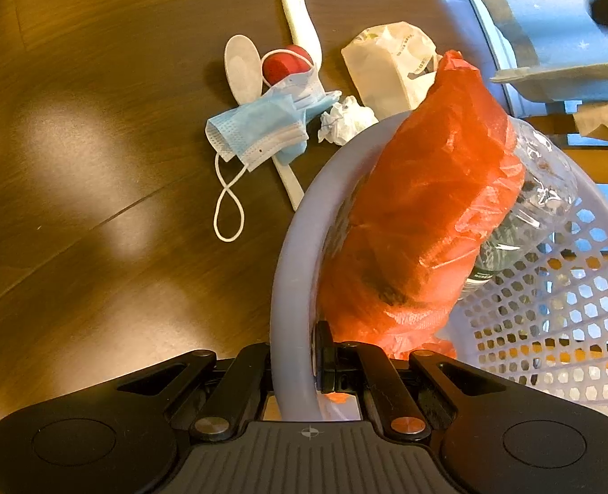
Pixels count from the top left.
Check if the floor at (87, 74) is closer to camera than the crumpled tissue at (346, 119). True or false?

true

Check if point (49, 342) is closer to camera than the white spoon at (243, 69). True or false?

true

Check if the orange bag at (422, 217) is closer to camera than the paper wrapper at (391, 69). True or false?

true

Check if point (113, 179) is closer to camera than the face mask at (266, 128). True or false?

true

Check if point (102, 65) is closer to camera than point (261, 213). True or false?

true

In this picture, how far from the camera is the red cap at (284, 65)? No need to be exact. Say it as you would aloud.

two hundred thirty-one millimetres

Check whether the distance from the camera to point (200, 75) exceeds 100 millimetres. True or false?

true

